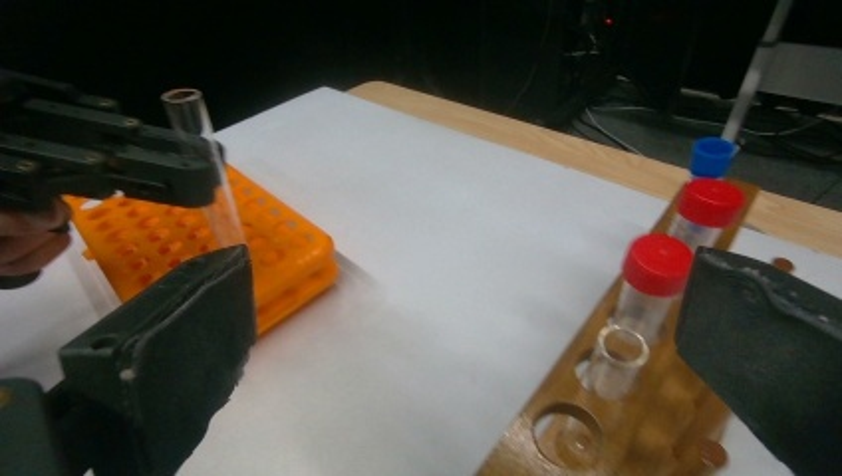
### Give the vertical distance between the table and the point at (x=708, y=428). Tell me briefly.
Its height is 4.9 cm.

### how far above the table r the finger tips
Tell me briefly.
The drop is 15.6 cm.

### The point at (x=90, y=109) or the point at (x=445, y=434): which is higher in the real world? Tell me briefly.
The point at (x=90, y=109) is higher.

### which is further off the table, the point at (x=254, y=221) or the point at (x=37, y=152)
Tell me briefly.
The point at (x=37, y=152) is higher.

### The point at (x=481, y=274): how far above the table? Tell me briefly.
It's 0.0 cm up.

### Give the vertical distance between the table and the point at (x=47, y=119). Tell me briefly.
It's 16.1 cm up.

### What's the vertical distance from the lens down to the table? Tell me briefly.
It's 23.4 cm up.

